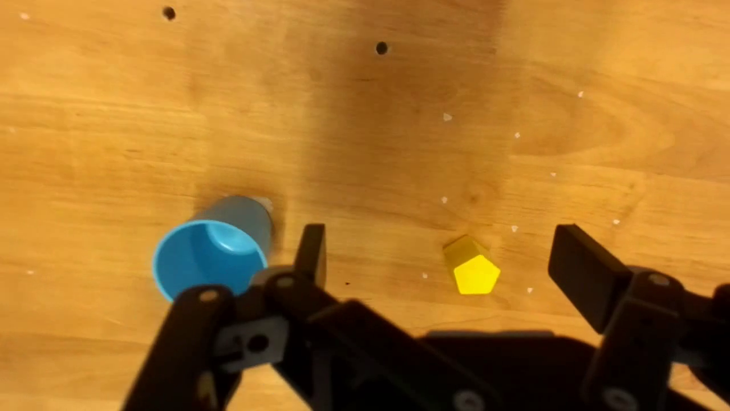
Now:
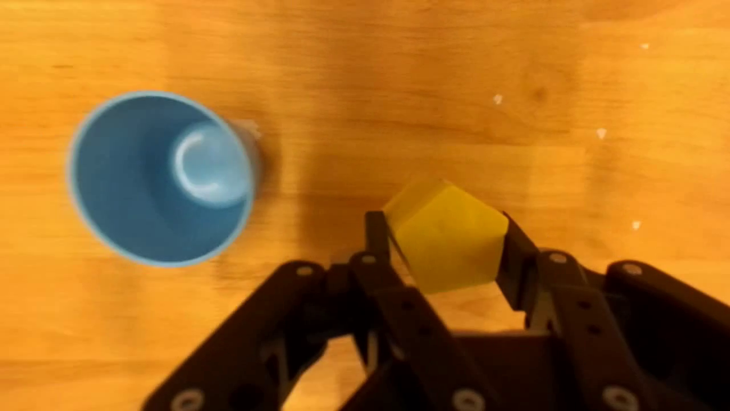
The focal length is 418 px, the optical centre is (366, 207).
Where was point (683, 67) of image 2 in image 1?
[577, 190]
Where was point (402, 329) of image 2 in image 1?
on the gripper
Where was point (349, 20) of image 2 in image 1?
[343, 138]
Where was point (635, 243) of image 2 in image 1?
[527, 301]
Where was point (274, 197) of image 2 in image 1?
[279, 249]
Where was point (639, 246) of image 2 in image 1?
[529, 304]
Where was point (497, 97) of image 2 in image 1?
[444, 198]
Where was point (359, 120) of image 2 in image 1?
[343, 205]
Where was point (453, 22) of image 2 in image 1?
[417, 146]
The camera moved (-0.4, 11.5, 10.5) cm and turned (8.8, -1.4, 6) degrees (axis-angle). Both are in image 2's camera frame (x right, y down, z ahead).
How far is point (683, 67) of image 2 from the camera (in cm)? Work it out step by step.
Same point in image 1: (577, 190)
Lens distortion: small
Without the rotation = (577, 190) rotated by (-8.8, 1.4, -6) degrees = (591, 232)
Shift in y = 232 - 67 = 165 px
Pixels from centre = 232 - 207 = 25 px
Depth = (focal length × move down - pixels from centre × move ahead) / shift = (418 × 11.5 - 25 × 10.5) / 165 = (4807 - 262.5) / 165 = 4544.5 / 165 = 27.5 cm
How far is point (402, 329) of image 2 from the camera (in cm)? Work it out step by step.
Same point in image 1: it moves with the camera, so can't triangulate
Depth by eye ≈ 8.9 cm
